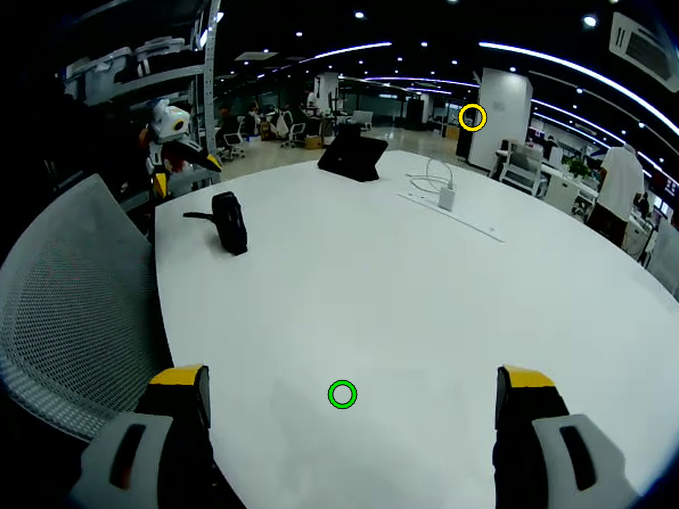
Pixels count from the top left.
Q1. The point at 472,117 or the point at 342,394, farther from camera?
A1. point at 472,117

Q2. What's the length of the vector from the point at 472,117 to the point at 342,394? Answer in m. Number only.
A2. 6.014

